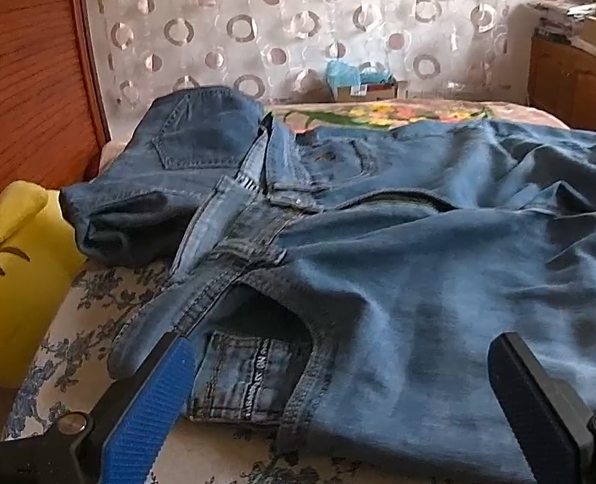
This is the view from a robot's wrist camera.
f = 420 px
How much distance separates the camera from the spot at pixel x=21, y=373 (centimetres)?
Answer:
42 cm
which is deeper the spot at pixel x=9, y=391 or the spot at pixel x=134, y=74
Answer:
The spot at pixel x=134, y=74
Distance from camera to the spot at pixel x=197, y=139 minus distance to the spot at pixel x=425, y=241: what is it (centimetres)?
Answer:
16 cm
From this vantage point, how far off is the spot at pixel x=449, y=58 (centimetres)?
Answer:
189 cm
